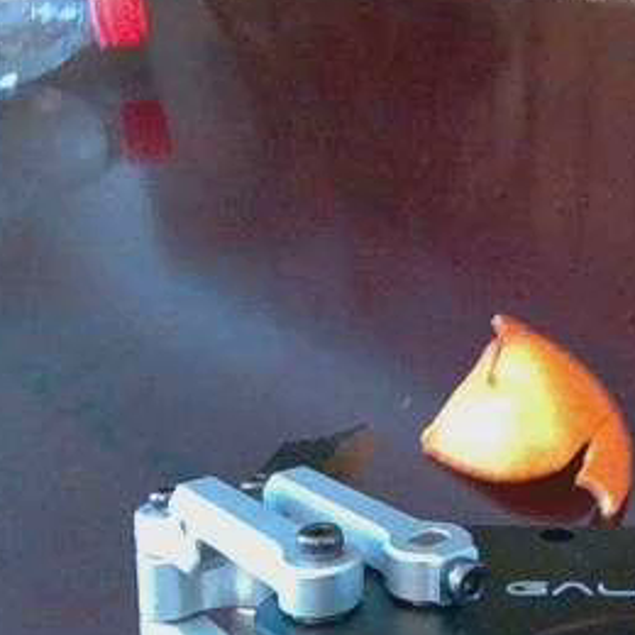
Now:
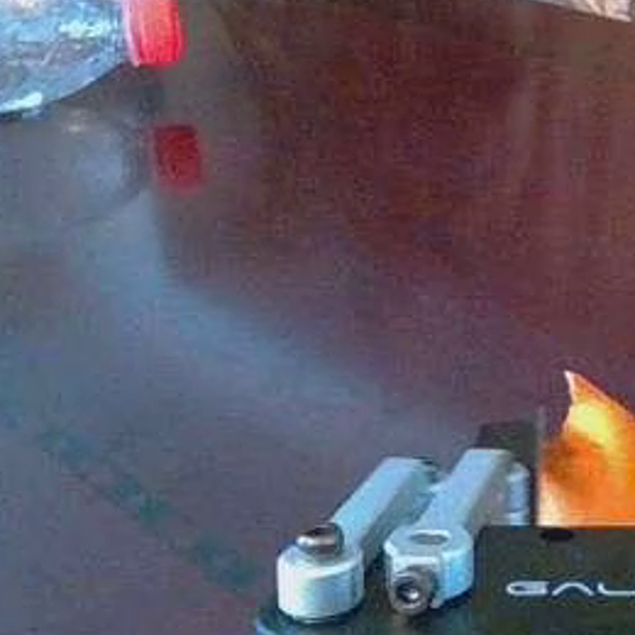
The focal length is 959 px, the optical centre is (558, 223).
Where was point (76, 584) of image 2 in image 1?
[45, 490]
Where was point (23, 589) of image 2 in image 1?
out of view
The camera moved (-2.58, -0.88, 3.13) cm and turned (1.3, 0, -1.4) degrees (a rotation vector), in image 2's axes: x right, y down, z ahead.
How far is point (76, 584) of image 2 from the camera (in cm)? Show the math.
Same point in image 1: (45, 490)
Lens distortion: too large to triangulate
Estimated depth ≈ 20.1 cm
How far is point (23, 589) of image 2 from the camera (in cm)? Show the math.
Same point in image 1: out of view, so can't triangulate
Estimated depth ≈ 20.0 cm
